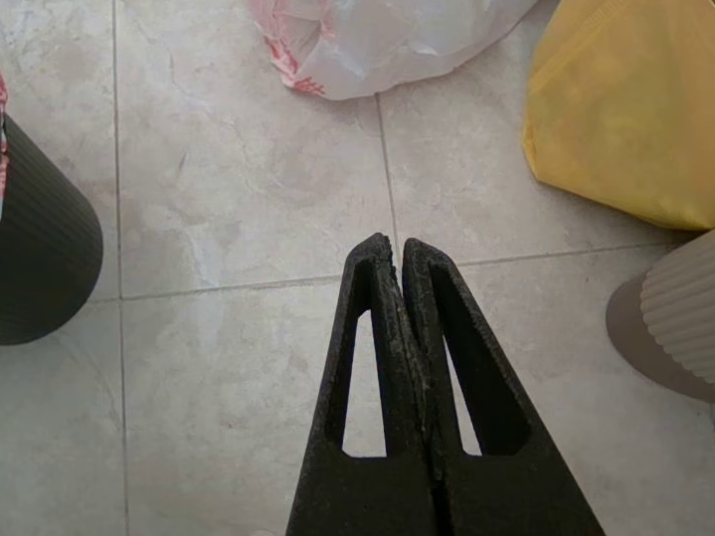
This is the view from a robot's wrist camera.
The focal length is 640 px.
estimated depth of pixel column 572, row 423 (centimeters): 66.1
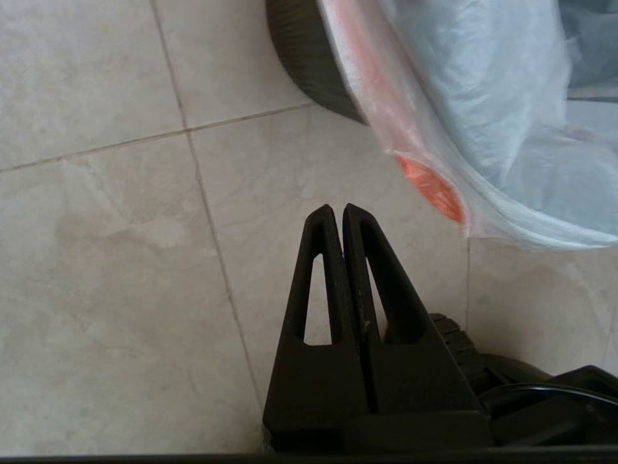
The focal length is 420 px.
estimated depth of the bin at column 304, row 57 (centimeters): 30.7
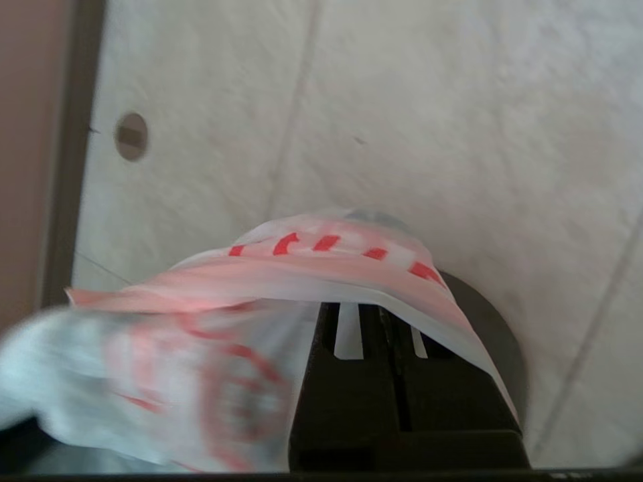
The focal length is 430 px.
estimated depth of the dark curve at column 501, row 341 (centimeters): 34.8
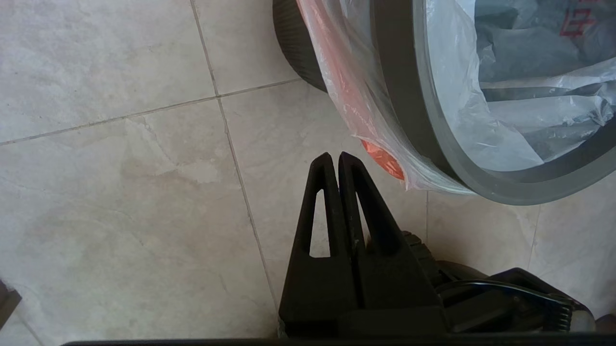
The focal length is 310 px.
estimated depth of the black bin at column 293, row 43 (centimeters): 33.7
